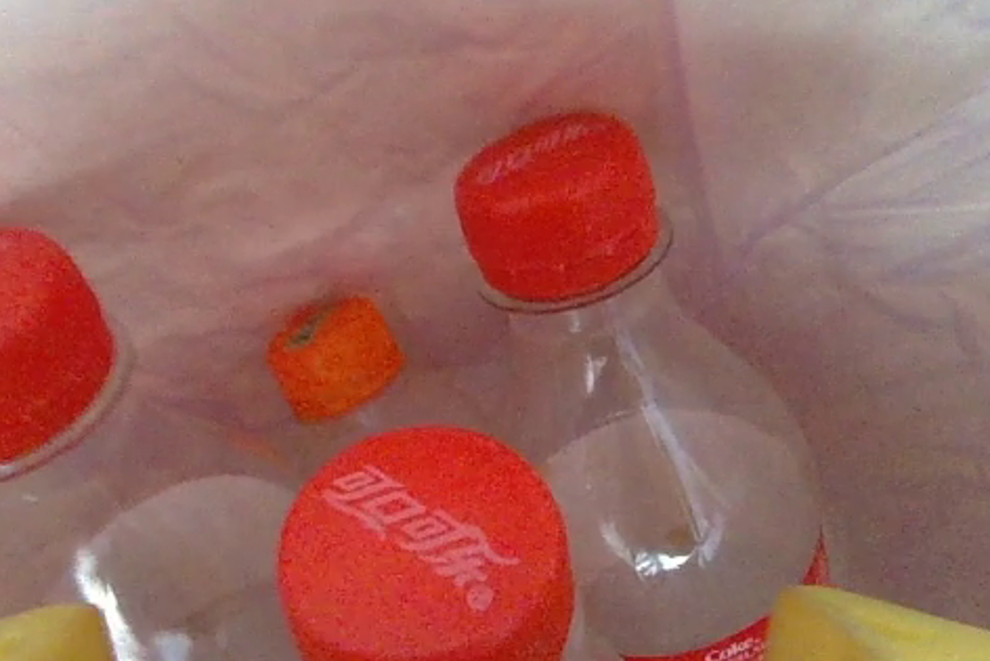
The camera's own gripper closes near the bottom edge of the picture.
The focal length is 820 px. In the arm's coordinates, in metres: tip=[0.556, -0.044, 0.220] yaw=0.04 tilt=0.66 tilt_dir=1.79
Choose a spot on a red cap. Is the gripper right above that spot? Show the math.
Red cap: pixel (424, 567)
Going straight down, the gripper lands at: (438, 636)
Gap right in the picture: about 0.001 m
Gap up in the picture: about 0.009 m
Picture right, in the arm's axes = (cos(yaw), sin(yaw)) = (cos(0.04), sin(0.04)) = (0.999, 0.040)
Picture up, in the arm's axes = (-sin(yaw), cos(yaw)) = (-0.040, 0.999)
Move = gap right * picture right + gap up * picture up = 0.001 * (0.999, 0.040) + 0.009 * (-0.040, 0.999) = (0.001, 0.009) m
New position = tip + move = (0.556, -0.044) + (0.001, 0.009) = (0.557, -0.035) m
Distance to move = sqrt(0.001^2 + 0.009^2) = 0.009 m
Lined up (within 0.02 m)? 0.009 < 0.02, so yes
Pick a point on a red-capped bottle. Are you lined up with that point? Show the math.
Red-capped bottle: pixel (672, 452)
Going straight down, the gripper lands at: (438, 636)
Gap right in the picture: about 0.034 m
Gap up in the picture: about 0.022 m
Picture right, in the arm's axes = (cos(yaw), sin(yaw)) = (cos(0.04), sin(0.04)) = (0.999, 0.040)
Picture up, in the arm's axes = (-sin(yaw), cos(yaw)) = (-0.040, 0.999)
Move = gap right * picture right + gap up * picture up = 0.034 * (0.999, 0.040) + 0.022 * (-0.040, 0.999) = (0.033, 0.023) m
New position = tip + move = (0.556, -0.044) + (0.033, 0.023) = (0.589, -0.021) m
Distance to move = sqrt(0.033^2 + 0.023^2) = 0.040 m
Lined up (within 0.02 m)? 0.040 >= 0.02, so no
